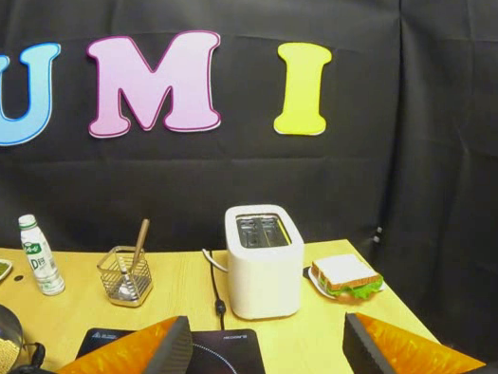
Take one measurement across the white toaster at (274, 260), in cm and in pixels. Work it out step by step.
Physical size ≈ 12.1 cm
Edge pixels: (227, 263), (302, 259)
Apparent size = √((302 − 227)² + (263 − 259)²) = 75 px
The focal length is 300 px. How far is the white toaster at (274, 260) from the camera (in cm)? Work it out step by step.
Distance from the camera = focal length × physical size ÷ apparent size = 300 × 12.1 ÷ 75 = 48.4 cm
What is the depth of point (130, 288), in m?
0.531
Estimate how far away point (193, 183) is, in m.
0.880
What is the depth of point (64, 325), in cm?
44.7
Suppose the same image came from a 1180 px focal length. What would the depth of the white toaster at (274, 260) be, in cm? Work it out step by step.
Distance from the camera = focal length × physical size ÷ apparent size = 1180 × 12.1 ÷ 75 = 190.4 cm
